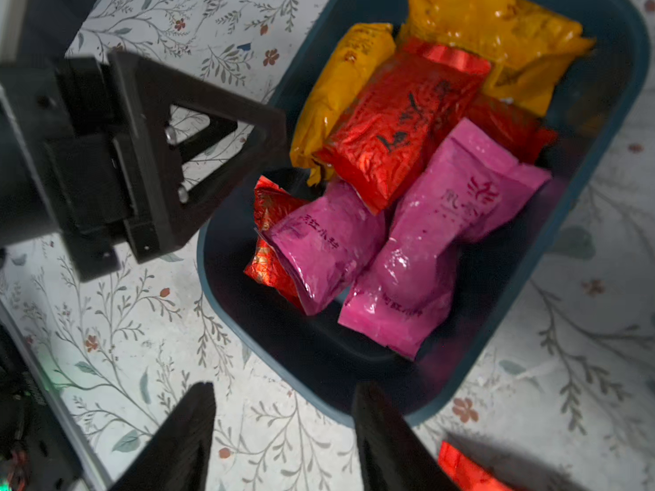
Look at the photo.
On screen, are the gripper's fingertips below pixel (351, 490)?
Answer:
No.
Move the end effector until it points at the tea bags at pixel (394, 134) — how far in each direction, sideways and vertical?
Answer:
Right: 2.3 in, up: 2.3 in.
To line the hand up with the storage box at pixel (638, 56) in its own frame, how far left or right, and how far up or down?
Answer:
Right: 6.2 in, up: 3.6 in.
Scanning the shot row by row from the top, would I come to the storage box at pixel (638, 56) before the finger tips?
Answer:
Yes.
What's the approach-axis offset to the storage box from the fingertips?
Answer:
3.5 in.
